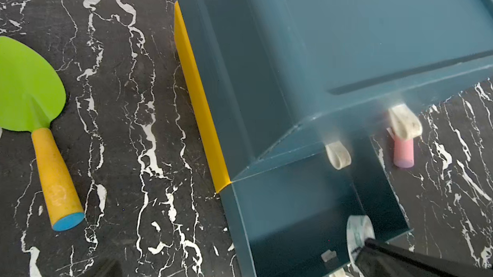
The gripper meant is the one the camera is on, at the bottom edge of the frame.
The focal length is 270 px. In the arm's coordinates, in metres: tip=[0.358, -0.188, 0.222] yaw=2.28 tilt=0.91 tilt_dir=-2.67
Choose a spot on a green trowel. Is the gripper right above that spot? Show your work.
Green trowel: at (24, 84)
Where the gripper would land: (190, 255)
Error right in the picture ≈ -0.192 m
Error up in the picture ≈ 0.159 m
Picture right, in the arm's axes = (cos(yaw), sin(yaw)) = (cos(2.28), sin(2.28)) = (-0.651, 0.759)
Picture up, in the arm's axes = (-sin(yaw), cos(yaw)) = (-0.759, -0.651)
Move = error right × picture right + error up × picture up = -0.192 × (-0.651, 0.759) + 0.159 × (-0.759, -0.651) = (0.004, -0.249) m
New position = tip + move = (0.358, -0.188) + (0.004, -0.249) = (0.362, -0.437) m
Distance to move = √(0.004² + (-0.249)²) = 0.249 m
Lined up (within 0.02 m)? 0.249 ≥ 0.02, so no
